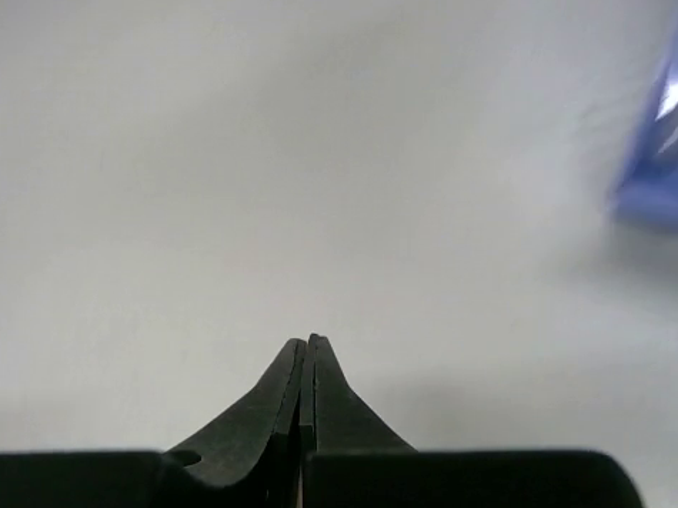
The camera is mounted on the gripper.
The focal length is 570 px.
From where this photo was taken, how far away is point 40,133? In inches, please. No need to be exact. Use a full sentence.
Point 40,133 sits 14 in from the camera.
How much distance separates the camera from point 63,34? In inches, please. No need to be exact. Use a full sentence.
The depth of point 63,34 is 14 in.
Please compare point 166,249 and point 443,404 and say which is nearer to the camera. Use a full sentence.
Of point 443,404 and point 166,249, the one nearer the lens is point 443,404.
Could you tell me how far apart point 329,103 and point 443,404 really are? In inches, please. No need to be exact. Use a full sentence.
The vector from point 329,103 to point 443,404 has a length of 6 in.
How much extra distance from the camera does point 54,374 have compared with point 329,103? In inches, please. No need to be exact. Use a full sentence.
The front-to-back separation from point 329,103 back to point 54,374 is 3 in.
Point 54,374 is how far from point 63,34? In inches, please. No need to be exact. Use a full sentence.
As the crow flies, point 63,34 to point 54,374 is 9 in.
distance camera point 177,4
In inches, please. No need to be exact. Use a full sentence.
The camera is separated from point 177,4 by 12 in.
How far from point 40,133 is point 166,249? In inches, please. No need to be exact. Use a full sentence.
The vector from point 166,249 to point 40,133 has a length of 5 in.
